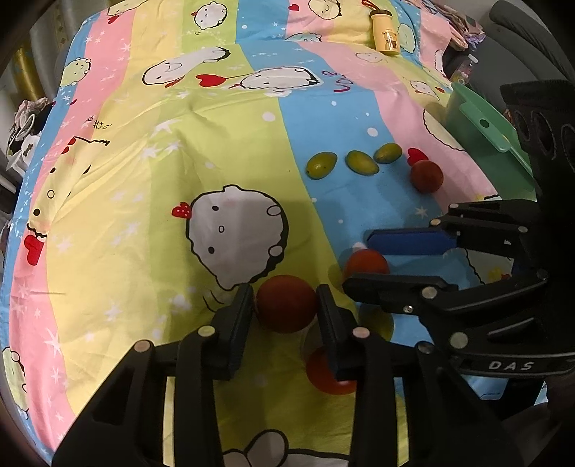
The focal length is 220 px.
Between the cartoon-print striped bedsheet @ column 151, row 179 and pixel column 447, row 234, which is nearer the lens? pixel column 447, row 234
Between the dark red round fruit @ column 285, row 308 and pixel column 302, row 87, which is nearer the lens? the dark red round fruit @ column 285, row 308
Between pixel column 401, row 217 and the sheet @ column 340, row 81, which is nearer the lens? pixel column 401, row 217
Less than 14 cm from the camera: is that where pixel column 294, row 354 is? yep
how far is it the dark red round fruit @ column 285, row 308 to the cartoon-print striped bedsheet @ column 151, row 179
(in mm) 128 mm
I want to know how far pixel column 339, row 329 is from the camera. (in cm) 7.9 cm
